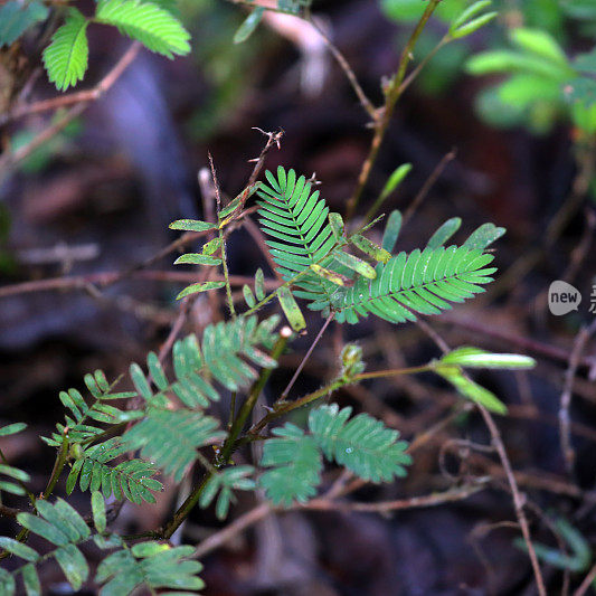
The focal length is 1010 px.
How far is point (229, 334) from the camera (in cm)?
23.8
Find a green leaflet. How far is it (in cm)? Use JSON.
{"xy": [417, 284], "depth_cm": 26.3}
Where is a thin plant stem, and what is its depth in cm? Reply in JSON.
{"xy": [228, 442], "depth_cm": 25.3}
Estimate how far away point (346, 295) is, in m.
0.26
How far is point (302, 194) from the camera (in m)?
0.26
